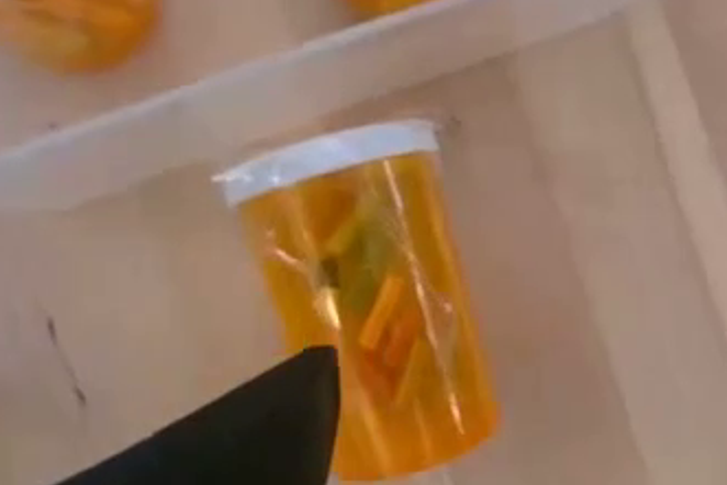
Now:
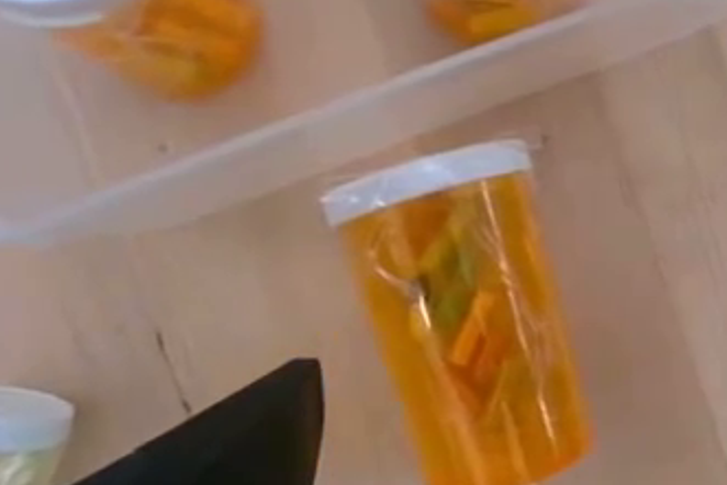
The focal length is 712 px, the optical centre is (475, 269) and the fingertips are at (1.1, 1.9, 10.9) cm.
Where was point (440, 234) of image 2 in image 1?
[349, 218]
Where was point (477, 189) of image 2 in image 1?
[380, 169]
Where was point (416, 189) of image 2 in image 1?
[316, 168]
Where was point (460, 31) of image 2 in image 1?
[366, 10]
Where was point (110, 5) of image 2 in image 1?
out of view
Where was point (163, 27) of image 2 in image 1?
out of view
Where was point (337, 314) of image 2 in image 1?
[239, 300]
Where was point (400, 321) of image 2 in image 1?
[305, 305]
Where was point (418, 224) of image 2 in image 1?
[322, 206]
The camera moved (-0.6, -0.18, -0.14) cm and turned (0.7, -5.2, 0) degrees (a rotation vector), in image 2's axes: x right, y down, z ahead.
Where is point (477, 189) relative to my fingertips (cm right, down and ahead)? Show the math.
In image 1: (380, 169)
Lens distortion: small
With the camera's turn undone = (380, 169) rotated by (-0.7, 5.2, 0) degrees = (445, 179)
Disparity in x = 445 - 477 = -32 px
Pixels from centre = 445 - 475 = -30 px
Depth = (focal length * move right - pixels from centre * move ahead) / disparity = (712 * (-0.6) - (-30) * (-0.14)) / (-32) = (-427.2 - 4.2) / (-32) = -431.4 / (-32) = 13.5 cm
Right of the camera = (x - centre x) * depth / focal length = (477 - 475) * 13.5 / 712 = 0.0 cm
Down from the camera = (y - centre y) * depth / focal length = (189 - 269) * 13.5 / 712 = -1.5 cm
Offset = (right, down, depth) - fingertips = (0.0, -1.5, 13.5) - (1.1, 1.9, 10.9) = (-1.1, -3.4, 2.6) cm
Between the fingers? no
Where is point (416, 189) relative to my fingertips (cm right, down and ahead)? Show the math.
In image 1: (316, 168)
Lens distortion: small
With the camera's turn undone = (316, 168) rotated by (-0.7, 5.2, 0) degrees = (383, 178)
Disparity in x = 383 - 416 = -33 px
Pixels from centre = 383 - 475 = -92 px
Depth = (focal length * move right - pixels from centre * move ahead) / disparity = (712 * (-0.6) - (-92) * (-0.14)) / (-33) = (-427.2 - 12.88) / (-33) = -440.08 / (-33) = 13.3 cm
Right of the camera = (x - centre x) * depth / focal length = (416 - 475) * 13.3 / 712 = -1.1 cm
Down from the camera = (y - centre y) * depth / focal length = (189 - 269) * 13.3 / 712 = -1.5 cm
Offset = (right, down, depth) - fingertips = (-1.1, -1.5, 13.3) - (1.1, 1.9, 10.9) = (-2.2, -3.4, 2.4) cm
Between the fingers? no
